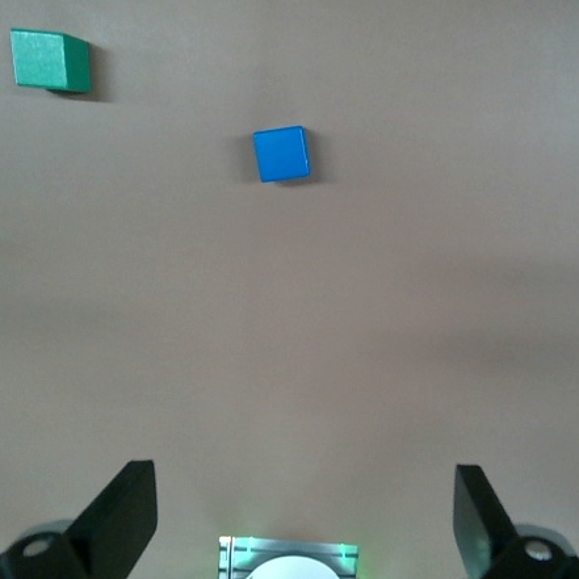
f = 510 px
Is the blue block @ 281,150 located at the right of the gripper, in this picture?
no

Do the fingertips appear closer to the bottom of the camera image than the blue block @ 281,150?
Yes.

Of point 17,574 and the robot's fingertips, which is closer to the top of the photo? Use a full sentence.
The robot's fingertips are nearer the top of the photo than point 17,574.

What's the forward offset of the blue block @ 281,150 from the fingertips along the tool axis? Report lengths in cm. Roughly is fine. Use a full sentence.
The remaining forward travel before the fingers are even with the blue block @ 281,150 is 36cm.

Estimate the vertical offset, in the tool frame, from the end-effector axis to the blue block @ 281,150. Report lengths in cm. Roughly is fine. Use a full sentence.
The up/down move of the end effector in its own frame that lines it up with the blue block @ 281,150 is 16cm up.

